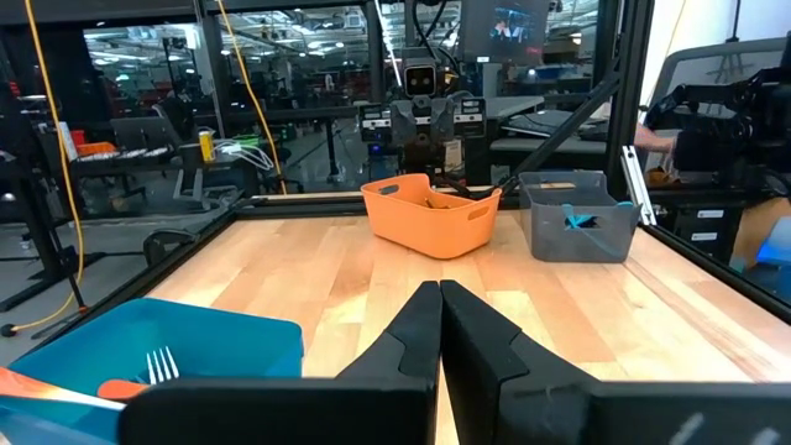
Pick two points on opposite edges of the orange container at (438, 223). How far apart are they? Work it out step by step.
True size ≈ 19.9 cm
Opposite edges: (364, 203), (492, 228)
Apparent size = √((492 − 364)² + (228 − 203)²) = 130 px
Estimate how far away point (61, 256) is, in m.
2.479
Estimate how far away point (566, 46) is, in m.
3.263
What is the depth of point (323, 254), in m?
0.603
